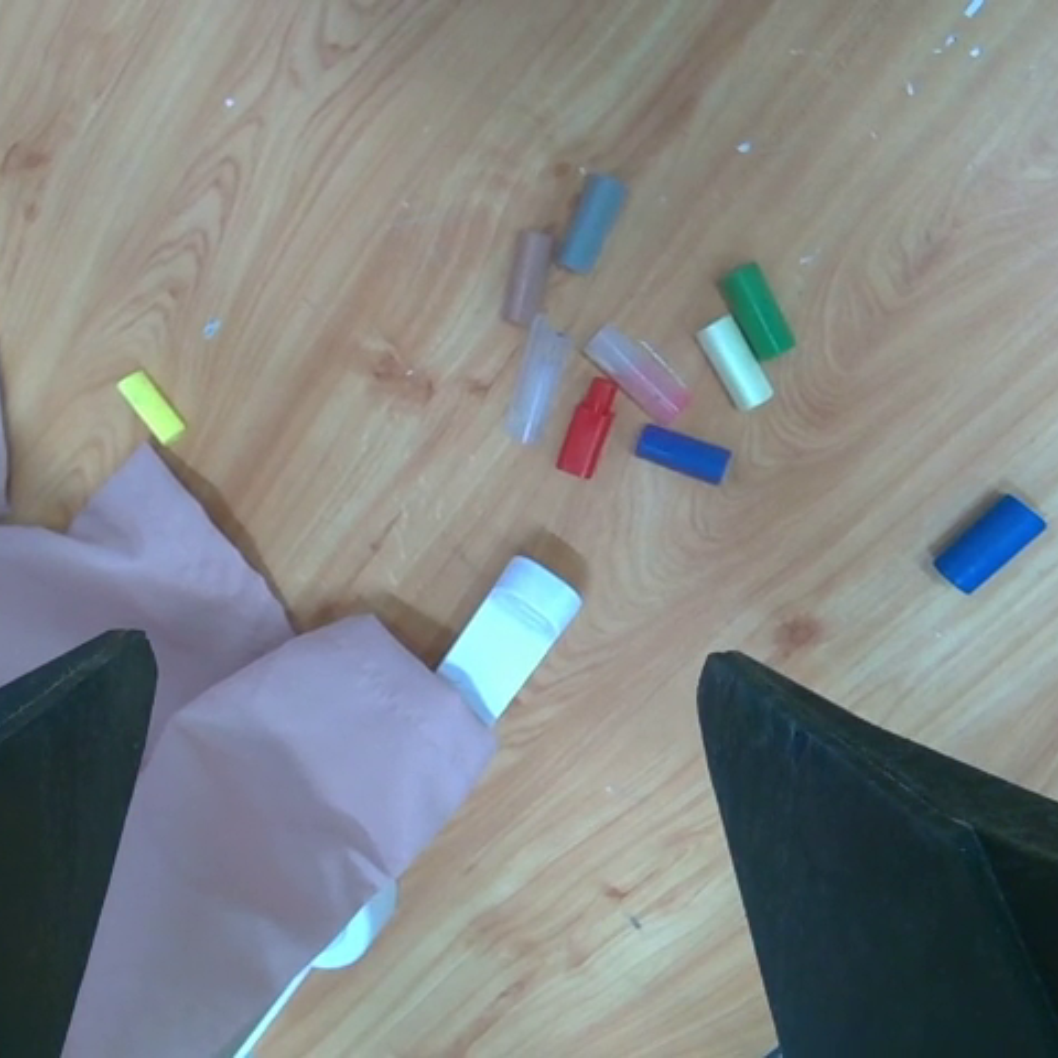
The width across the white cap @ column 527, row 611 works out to 28 millimetres.
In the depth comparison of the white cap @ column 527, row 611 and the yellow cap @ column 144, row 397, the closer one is the white cap.
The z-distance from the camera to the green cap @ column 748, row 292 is 298 millimetres.
